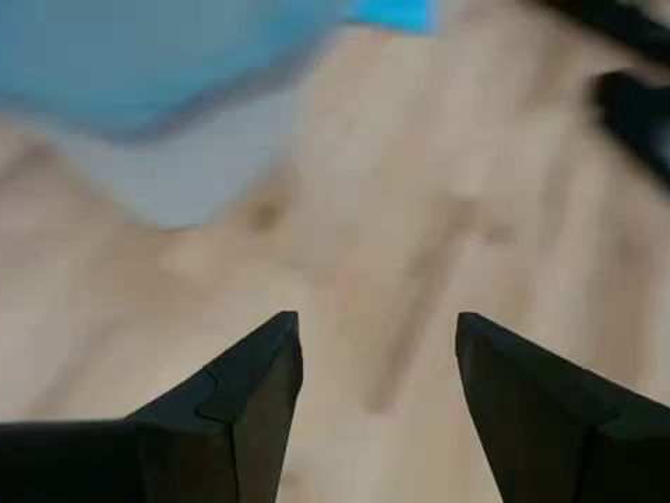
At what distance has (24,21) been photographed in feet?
0.607

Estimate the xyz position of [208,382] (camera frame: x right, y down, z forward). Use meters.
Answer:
(-0.019, 0.020, 0.069)

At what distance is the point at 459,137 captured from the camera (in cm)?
40.9

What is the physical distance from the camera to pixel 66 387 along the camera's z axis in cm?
25.5

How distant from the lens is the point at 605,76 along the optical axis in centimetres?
47.6

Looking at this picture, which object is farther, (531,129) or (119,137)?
(531,129)

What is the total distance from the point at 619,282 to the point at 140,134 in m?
0.375

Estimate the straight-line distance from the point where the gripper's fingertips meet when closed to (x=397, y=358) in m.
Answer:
0.203

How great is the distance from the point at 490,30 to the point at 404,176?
0.798 ft

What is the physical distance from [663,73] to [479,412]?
597 mm

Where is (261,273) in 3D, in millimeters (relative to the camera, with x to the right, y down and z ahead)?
(-50, 15, 311)

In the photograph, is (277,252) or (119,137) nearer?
(119,137)

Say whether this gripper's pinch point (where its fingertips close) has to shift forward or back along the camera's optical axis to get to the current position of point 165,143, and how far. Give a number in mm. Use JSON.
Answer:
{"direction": "forward", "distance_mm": 109}

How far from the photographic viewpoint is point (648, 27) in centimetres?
51.8

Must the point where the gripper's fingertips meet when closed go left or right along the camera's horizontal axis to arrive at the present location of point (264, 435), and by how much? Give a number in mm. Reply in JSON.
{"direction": "left", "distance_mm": 23}

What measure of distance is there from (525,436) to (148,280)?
267 mm

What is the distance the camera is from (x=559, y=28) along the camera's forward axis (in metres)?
0.523

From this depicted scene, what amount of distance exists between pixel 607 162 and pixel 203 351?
16.15 inches

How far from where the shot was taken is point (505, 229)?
37.2 centimetres

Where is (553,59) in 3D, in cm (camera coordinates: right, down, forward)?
(24.0, -21.1, 49.3)

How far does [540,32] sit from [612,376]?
15.25 inches

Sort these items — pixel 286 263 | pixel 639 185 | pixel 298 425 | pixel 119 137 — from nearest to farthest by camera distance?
pixel 119 137, pixel 298 425, pixel 286 263, pixel 639 185

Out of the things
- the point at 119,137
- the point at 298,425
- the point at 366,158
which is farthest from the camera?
the point at 366,158

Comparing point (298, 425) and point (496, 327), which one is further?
point (298, 425)

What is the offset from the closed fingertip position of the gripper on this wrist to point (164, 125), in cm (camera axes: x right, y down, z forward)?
(-8.9, -7.7, 9.6)

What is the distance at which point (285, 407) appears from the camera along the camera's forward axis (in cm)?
9.3

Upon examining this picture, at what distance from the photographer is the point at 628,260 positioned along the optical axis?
1.267 feet
